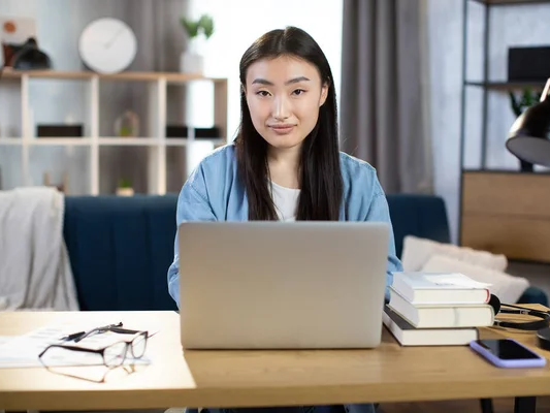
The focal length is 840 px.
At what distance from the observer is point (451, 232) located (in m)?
4.37

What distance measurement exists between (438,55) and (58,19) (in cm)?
215

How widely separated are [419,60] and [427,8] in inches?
12.3

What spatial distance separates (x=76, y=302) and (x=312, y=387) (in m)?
1.83

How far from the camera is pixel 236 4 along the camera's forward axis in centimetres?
471

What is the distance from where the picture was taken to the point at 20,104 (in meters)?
4.78

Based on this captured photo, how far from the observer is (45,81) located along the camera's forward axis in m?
4.83

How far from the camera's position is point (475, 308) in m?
1.47

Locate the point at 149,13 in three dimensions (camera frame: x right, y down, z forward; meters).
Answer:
(-0.72, -1.10, 4.79)

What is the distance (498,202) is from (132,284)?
1781mm

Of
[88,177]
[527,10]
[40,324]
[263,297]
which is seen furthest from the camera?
[88,177]

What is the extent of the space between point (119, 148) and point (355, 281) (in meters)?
3.77

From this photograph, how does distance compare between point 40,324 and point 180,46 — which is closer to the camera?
point 40,324

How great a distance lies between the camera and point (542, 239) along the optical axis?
3711mm

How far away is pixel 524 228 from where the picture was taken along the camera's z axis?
3.75m

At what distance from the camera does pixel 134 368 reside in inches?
52.4

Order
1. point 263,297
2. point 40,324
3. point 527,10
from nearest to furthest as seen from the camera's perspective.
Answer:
point 263,297
point 40,324
point 527,10

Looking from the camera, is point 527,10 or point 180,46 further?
point 180,46

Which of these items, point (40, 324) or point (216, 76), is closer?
point (40, 324)

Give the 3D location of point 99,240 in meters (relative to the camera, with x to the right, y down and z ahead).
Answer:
(-0.62, 0.12, 2.95)

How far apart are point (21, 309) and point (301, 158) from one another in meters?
1.45

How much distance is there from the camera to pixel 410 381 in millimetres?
1274

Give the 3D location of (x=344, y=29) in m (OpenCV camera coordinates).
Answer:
(0.35, -0.89, 4.21)
